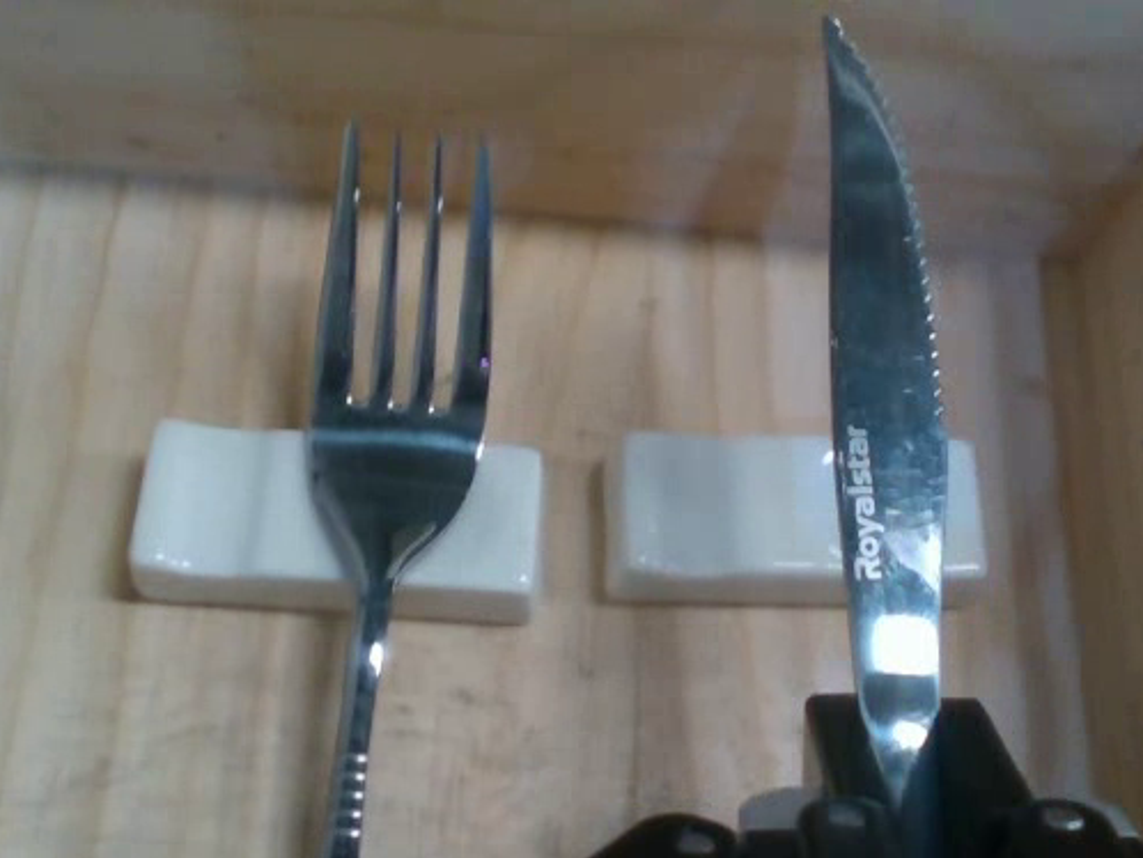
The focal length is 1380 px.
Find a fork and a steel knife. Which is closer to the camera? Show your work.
Fork: at (384, 528), depth: about 25.2 cm
Steel knife: at (880, 459), depth: about 18.3 cm
Depths: 18.3 < 25.2
Closer to the camera: steel knife
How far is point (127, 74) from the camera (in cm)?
27.1
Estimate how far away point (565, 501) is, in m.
0.281
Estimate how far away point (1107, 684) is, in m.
0.276
